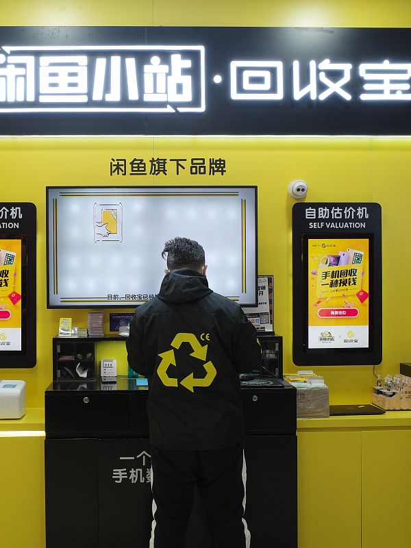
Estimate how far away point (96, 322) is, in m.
3.40
